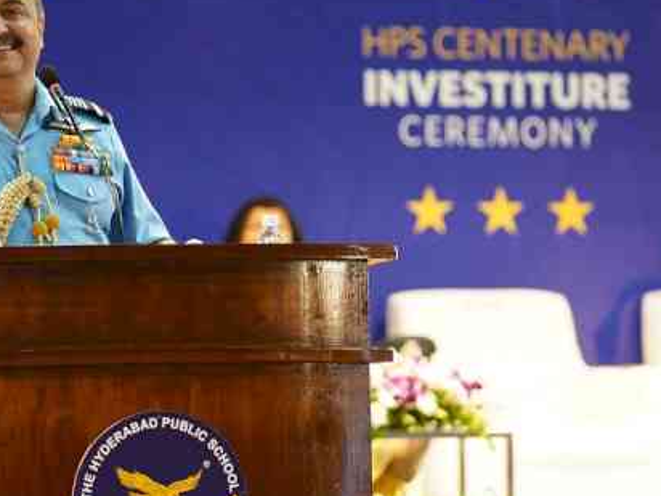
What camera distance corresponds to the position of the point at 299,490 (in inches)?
178

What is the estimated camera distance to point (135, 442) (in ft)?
14.4

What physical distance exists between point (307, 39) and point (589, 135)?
1.17 m

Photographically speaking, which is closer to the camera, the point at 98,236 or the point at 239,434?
the point at 239,434

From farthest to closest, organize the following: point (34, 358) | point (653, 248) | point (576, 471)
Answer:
point (653, 248) > point (576, 471) > point (34, 358)

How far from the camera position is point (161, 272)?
446 centimetres

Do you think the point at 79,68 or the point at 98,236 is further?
the point at 79,68

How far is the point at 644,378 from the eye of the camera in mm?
12869

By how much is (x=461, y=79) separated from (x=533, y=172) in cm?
44

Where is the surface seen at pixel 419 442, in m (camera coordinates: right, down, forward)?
(0.26, 0.56, 11.61)

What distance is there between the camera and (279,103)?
573 inches

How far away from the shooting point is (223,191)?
1443cm

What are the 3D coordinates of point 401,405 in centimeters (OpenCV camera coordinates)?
(20, 43, 1094)

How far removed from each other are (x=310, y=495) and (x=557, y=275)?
34.1 feet

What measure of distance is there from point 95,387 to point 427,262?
10.3 metres

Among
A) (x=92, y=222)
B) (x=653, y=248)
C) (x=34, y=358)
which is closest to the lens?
(x=34, y=358)

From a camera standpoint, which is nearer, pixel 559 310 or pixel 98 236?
pixel 98 236

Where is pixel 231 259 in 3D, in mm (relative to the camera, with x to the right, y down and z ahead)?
(-111, 13, 4499)

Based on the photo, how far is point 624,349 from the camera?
49.0ft

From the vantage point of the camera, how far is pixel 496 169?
14821 millimetres

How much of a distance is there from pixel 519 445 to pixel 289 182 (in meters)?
2.25

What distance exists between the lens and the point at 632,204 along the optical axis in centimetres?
1502

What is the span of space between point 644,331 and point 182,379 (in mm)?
10296
